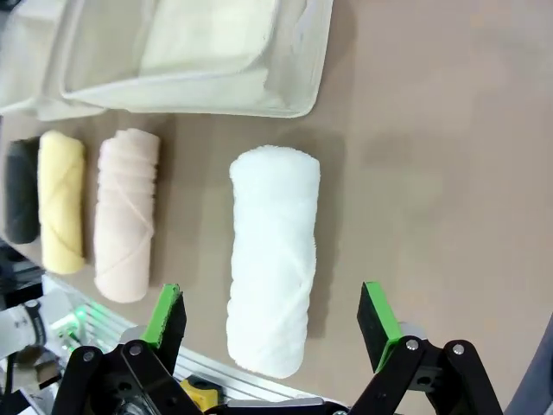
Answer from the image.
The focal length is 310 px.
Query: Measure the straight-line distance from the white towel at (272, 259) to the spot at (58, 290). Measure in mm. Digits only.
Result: 798
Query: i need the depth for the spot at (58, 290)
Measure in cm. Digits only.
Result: 73
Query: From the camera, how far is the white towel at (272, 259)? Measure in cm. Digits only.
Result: 26
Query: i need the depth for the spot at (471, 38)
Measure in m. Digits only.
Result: 0.24
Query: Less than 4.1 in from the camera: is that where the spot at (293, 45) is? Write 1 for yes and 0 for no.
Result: 0
